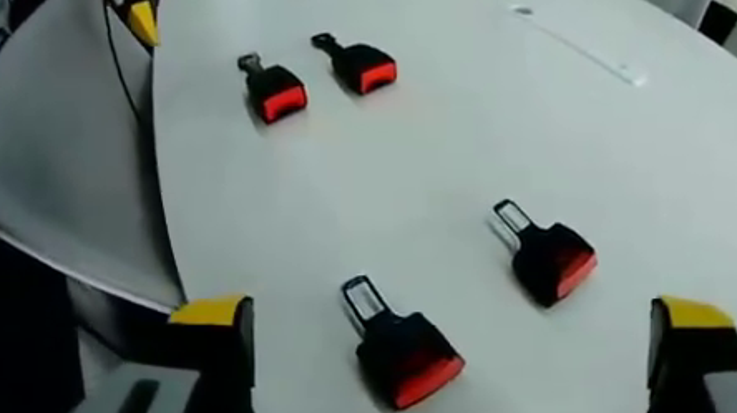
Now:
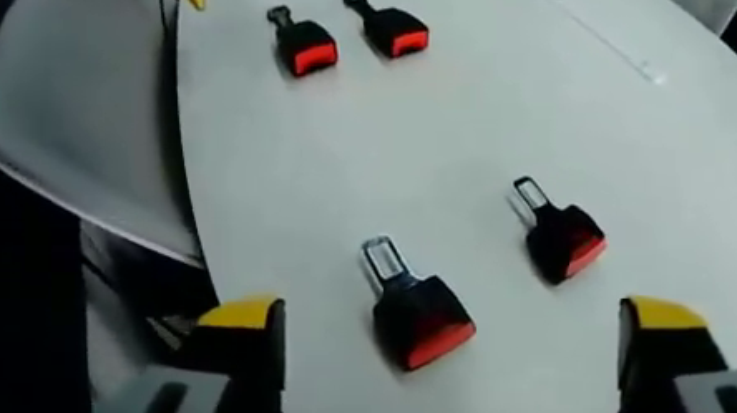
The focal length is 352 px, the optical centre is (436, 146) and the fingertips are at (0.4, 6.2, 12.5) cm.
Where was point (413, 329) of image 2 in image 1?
[399, 368]
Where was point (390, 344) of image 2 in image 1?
[377, 385]
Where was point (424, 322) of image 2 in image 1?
[409, 360]
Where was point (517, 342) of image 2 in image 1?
[512, 370]
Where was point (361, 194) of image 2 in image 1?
[338, 233]
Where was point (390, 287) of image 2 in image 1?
[373, 327]
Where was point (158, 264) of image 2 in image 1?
[148, 319]
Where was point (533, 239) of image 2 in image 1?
[519, 263]
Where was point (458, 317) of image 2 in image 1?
[445, 353]
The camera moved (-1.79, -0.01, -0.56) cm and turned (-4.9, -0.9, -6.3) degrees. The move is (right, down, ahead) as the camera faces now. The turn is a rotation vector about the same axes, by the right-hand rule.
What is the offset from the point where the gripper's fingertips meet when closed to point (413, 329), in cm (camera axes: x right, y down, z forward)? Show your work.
In image 1: (399, 368)
Lens distortion: too large to triangulate
Estimated depth ~ 17.6 cm
Right of the camera ~ -1.3 cm
Down from the camera ~ 10.1 cm
Offset = (right, down, depth) - fingertips = (-1.3, 10.1, 17.6) - (0.4, 6.2, 12.5) = (-1.7, 3.9, 5.1) cm
Between the fingers? no
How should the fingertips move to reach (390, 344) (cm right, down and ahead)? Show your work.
In image 1: (377, 385)
Lens distortion: too large to triangulate
Estimated depth ~ 18.5 cm
Right of the camera ~ -2.7 cm
Down from the camera ~ 11.8 cm
Offset = (right, down, depth) - fingertips = (-2.7, 11.8, 18.5) - (0.4, 6.2, 12.5) = (-3.1, 5.6, 6.0) cm
Between the fingers? no
